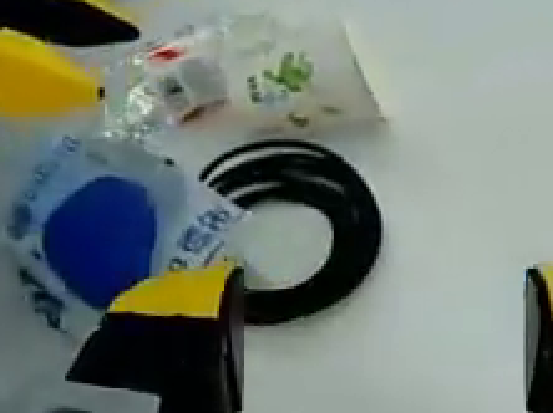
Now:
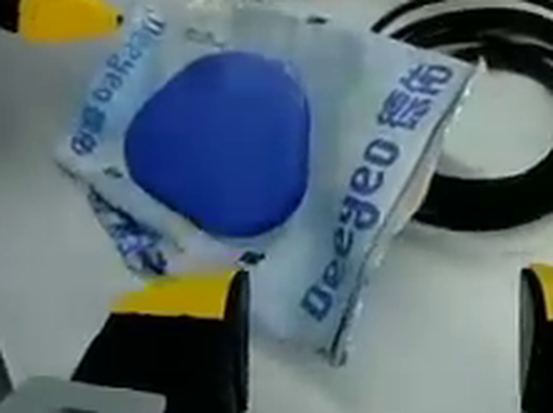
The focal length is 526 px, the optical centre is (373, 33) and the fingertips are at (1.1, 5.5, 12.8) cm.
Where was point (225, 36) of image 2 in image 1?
[113, 163]
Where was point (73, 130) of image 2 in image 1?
[9, 220]
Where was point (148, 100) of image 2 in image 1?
[60, 205]
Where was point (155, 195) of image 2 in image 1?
[60, 274]
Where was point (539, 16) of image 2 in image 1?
[327, 162]
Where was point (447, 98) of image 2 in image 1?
[221, 235]
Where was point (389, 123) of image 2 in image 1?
[185, 248]
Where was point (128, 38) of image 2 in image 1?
[49, 153]
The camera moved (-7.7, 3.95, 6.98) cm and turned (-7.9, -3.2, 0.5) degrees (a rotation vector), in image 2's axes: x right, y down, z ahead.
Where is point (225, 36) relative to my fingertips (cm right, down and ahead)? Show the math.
Match in image 1: (113, 163)
Lens distortion: too large to triangulate
Depth by eye: about 24.6 cm
Right of the camera: about -7.1 cm
Down from the camera: about 0.1 cm
From the fingertips = (right, down, depth) - fingertips = (-7.1, 0.1, 24.6) - (1.1, 5.5, 12.8) = (-8.2, -5.4, 11.8) cm
Would the fingertips close on that exact spot? no
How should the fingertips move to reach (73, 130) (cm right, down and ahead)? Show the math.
Match in image 1: (9, 220)
Lens distortion: too large to triangulate
Depth by eye: about 25.0 cm
Right of the camera: about -16.4 cm
Down from the camera: about 5.3 cm
From the fingertips = (right, down, depth) - fingertips = (-16.4, 5.3, 25.0) - (1.1, 5.5, 12.8) = (-17.5, -0.2, 12.2) cm
Would the fingertips close on that exact spot? no
